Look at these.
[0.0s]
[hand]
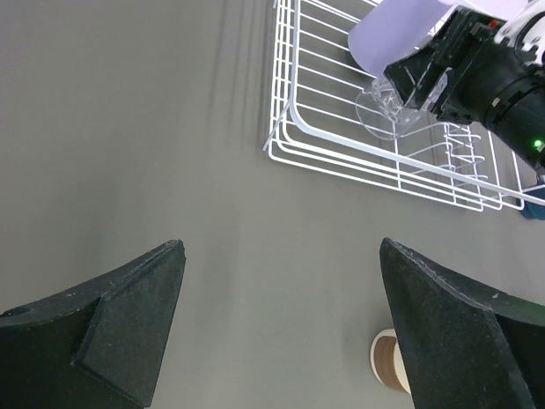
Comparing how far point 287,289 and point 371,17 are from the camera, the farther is point 371,17.
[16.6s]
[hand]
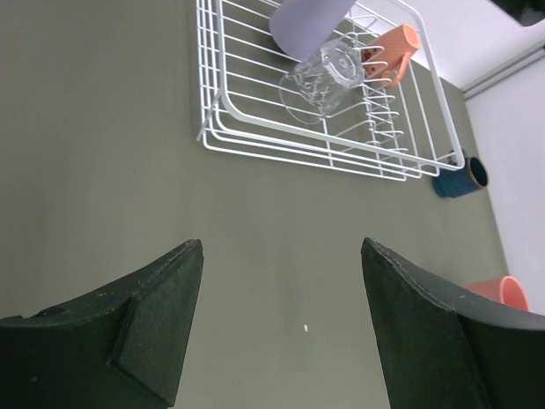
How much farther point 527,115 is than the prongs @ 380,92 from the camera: 16 cm.
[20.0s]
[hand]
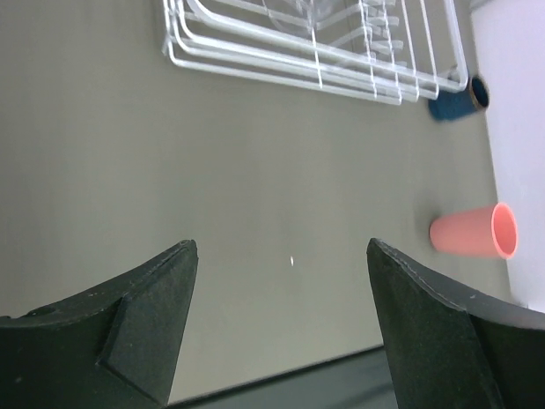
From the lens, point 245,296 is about 36 cm away.
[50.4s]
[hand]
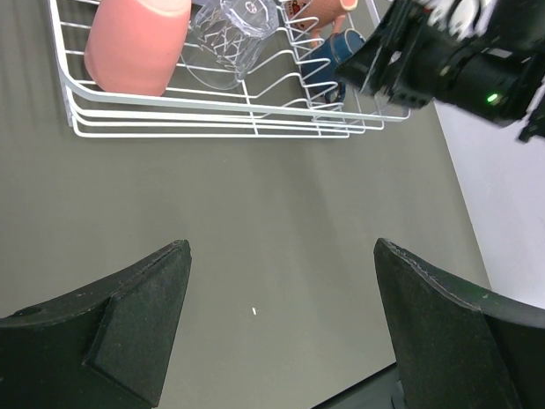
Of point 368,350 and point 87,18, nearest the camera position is point 87,18.
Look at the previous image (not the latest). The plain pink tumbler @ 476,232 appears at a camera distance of 49 cm.
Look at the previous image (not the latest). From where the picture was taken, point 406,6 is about 61 cm away.
